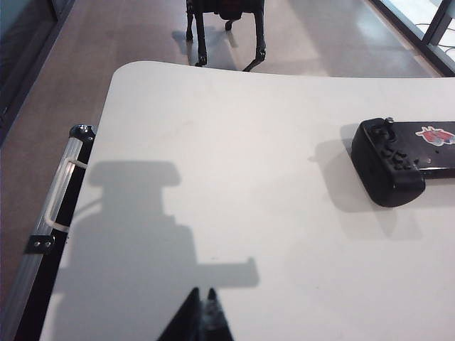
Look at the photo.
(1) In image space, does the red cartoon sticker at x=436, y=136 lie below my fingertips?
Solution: no
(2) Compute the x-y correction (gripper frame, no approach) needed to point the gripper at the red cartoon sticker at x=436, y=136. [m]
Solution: 0.246 m to the right, 0.070 m down
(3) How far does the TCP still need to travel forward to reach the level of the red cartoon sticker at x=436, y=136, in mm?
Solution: 292 mm
